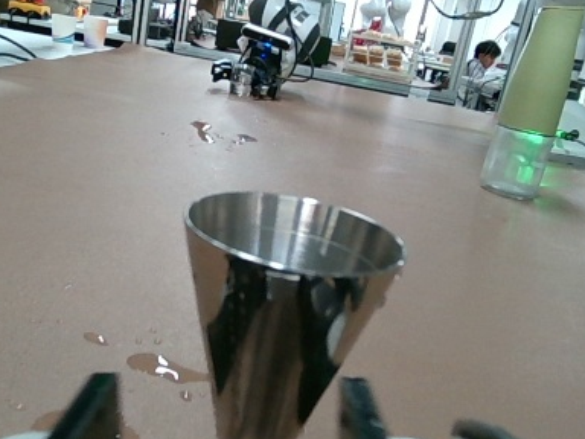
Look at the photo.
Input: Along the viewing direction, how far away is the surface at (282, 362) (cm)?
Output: 11.6 cm
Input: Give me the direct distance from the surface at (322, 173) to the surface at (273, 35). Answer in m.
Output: 0.583 m
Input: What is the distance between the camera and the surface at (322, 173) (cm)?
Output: 69.3 cm
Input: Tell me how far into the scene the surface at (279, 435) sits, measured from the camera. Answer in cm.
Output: 13.1 cm
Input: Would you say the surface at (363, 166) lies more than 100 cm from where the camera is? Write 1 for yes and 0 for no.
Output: 0
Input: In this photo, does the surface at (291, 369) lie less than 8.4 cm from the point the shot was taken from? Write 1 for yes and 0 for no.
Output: 0
